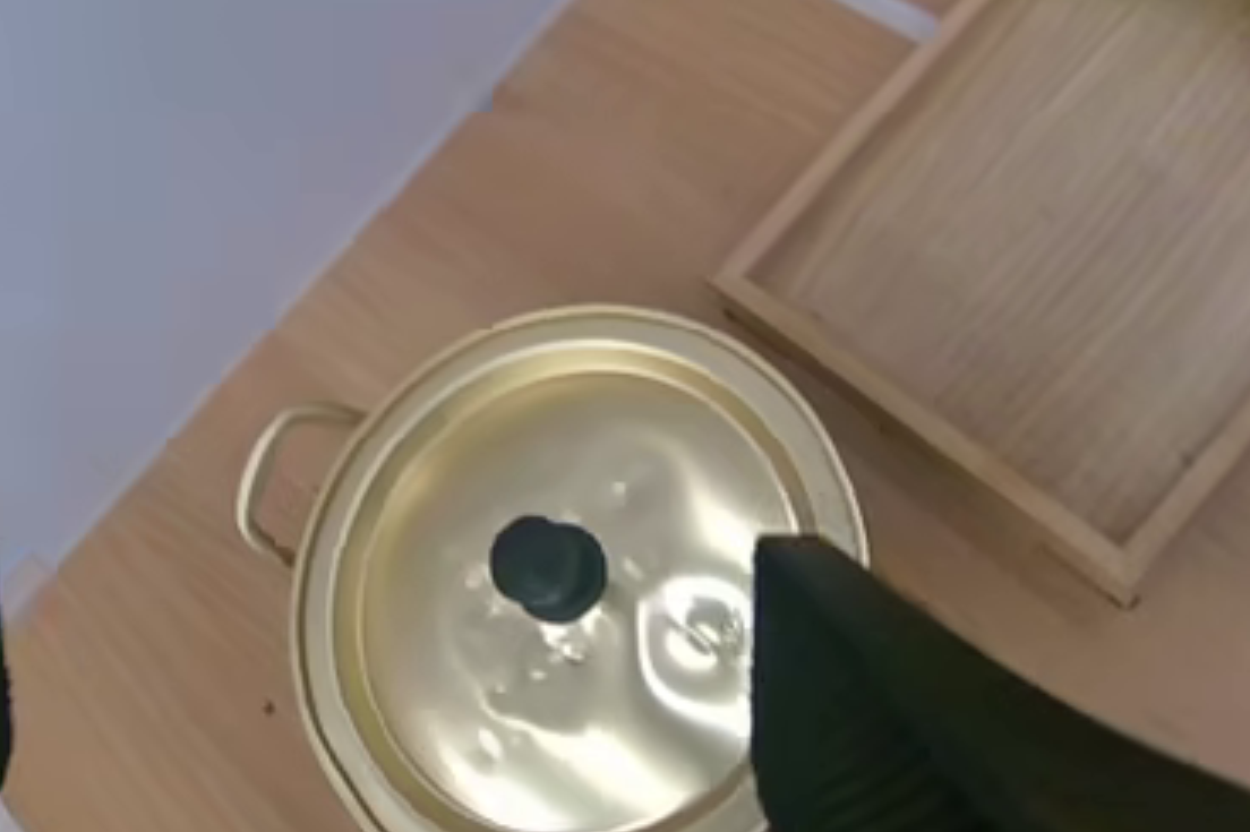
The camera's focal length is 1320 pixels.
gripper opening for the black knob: 3.7 cm
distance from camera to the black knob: 39.3 cm
